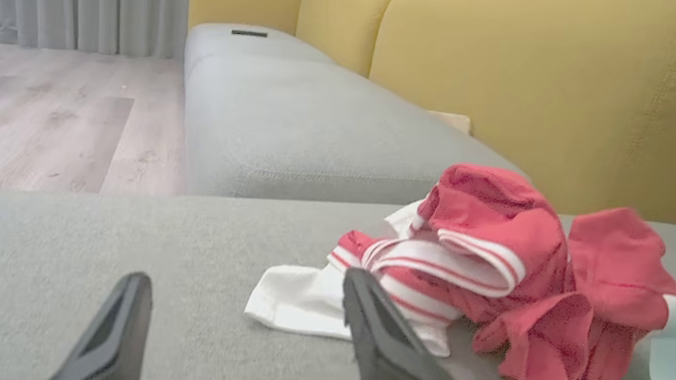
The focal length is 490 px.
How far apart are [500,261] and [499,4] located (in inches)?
40.47

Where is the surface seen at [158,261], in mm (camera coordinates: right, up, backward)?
(-135, -53, -347)

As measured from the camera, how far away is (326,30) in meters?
2.326

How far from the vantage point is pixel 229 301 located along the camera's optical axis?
316 mm

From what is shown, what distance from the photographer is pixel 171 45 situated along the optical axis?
363.5 centimetres

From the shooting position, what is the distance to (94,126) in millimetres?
1830

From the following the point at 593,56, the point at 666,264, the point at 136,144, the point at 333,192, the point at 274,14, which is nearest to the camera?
the point at 666,264

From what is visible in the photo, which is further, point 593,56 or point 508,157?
point 508,157

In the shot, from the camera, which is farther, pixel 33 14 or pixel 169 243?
pixel 33 14

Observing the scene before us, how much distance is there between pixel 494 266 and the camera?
287mm

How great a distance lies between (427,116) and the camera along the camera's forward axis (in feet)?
3.795

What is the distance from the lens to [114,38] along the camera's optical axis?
137.07 inches

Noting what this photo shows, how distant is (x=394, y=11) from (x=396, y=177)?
1.058 m

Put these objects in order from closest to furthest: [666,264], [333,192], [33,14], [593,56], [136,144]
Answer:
[666,264] → [333,192] → [593,56] → [136,144] → [33,14]

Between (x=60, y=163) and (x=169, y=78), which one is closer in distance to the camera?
(x=60, y=163)

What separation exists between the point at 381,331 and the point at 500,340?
239 mm

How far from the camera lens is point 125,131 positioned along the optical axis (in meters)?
1.828

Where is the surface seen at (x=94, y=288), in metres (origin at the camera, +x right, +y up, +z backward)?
(-0.163, -0.066, -0.300)

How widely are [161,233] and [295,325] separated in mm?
158

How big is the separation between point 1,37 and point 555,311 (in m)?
4.076

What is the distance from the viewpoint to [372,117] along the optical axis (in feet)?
3.237

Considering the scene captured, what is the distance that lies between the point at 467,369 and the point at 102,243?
278mm

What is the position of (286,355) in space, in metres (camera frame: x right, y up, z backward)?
(-0.030, -0.099, -0.281)
